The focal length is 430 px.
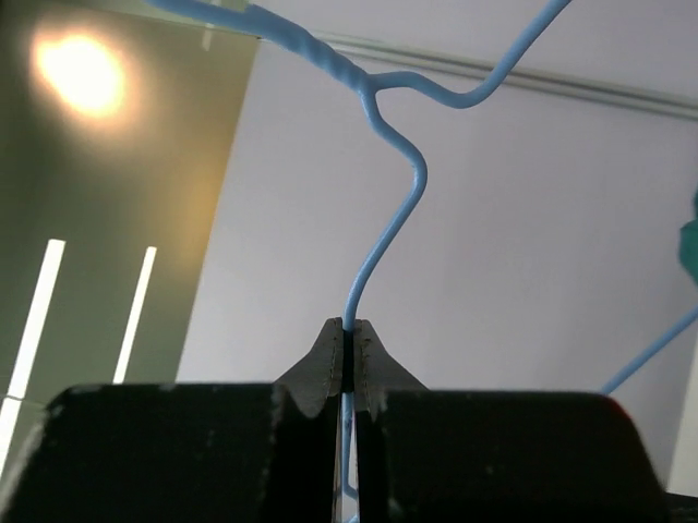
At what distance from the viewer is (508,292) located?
0.802 meters

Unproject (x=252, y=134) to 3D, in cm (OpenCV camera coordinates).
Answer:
(-21.8, -21.2, 85.3)

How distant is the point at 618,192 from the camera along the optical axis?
0.783m

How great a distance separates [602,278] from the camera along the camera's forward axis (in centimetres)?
78.3

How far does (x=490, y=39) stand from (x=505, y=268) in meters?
0.434

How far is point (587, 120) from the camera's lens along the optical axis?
790mm

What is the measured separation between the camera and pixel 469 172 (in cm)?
81.3

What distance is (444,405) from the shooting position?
0.120ft

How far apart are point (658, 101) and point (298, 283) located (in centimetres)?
75.5

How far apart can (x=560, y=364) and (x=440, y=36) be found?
673 millimetres

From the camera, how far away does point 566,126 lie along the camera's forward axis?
79.4 cm

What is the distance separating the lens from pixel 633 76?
2.548 feet

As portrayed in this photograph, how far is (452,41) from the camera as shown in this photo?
2.655ft

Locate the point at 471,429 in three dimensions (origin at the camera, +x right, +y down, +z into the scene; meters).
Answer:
(0.010, 0.017, 0.035)

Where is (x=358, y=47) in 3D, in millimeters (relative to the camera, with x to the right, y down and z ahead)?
(-3, -375, 829)

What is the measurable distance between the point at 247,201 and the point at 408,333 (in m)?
0.421

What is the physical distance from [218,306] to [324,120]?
0.438 m

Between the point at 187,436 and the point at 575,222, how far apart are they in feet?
2.849
